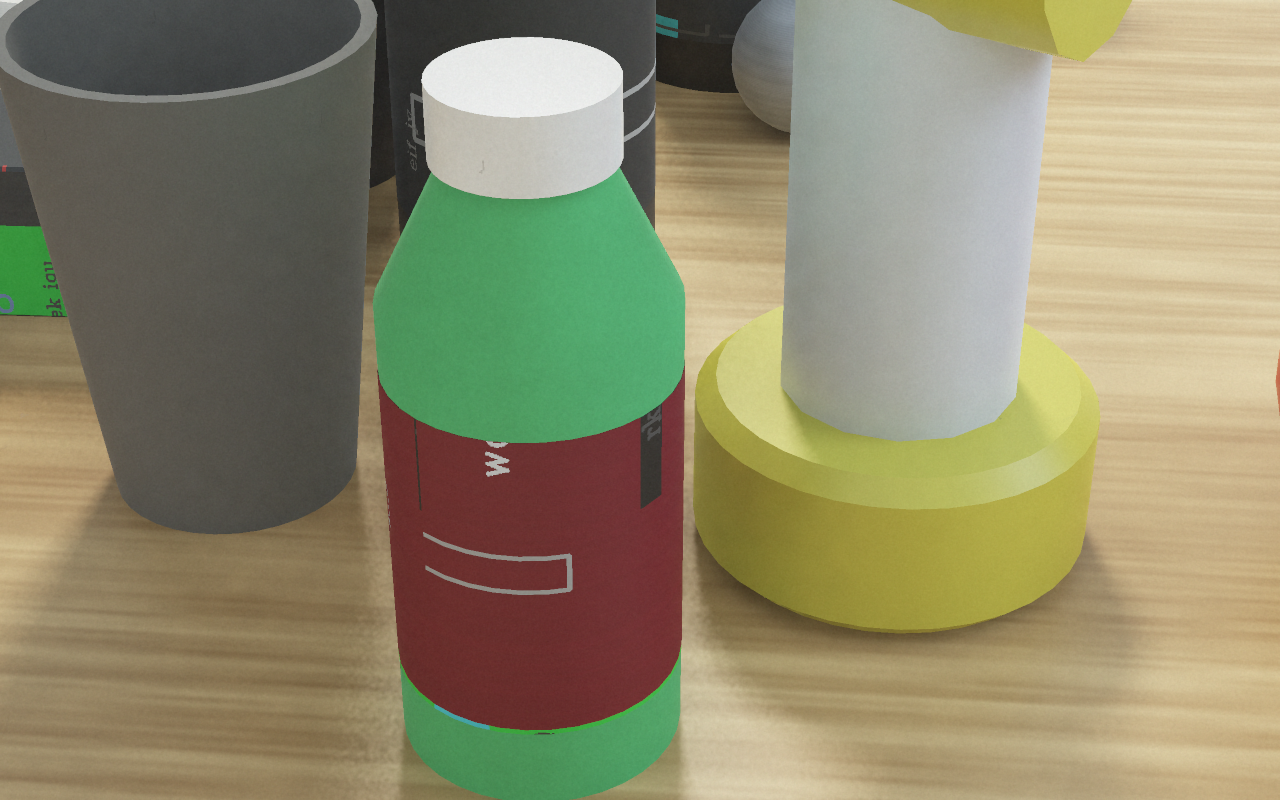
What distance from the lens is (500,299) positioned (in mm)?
317

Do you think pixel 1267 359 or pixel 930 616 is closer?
pixel 930 616

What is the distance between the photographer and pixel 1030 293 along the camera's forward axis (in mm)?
514

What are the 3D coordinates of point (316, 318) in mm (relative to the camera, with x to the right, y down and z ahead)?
(-62, -16, 409)

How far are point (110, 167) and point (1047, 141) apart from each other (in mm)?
294

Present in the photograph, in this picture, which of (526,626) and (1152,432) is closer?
(526,626)

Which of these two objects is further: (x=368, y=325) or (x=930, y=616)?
(x=368, y=325)

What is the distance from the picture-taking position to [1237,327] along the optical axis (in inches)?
19.67

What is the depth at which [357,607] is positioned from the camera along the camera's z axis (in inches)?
16.09

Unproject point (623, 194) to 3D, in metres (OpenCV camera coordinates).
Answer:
(-0.003, -0.031, 0.326)

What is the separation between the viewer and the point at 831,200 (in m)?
0.376

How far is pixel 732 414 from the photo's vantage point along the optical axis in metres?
0.402

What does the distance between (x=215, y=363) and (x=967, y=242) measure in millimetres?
142

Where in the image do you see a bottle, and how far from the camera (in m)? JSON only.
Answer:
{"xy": [533, 433], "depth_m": 0.324}

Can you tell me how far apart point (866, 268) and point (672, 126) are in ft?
0.741

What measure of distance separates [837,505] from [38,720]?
147 mm

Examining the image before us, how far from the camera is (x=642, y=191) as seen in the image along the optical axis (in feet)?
1.689

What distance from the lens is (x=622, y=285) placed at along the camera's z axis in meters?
0.322
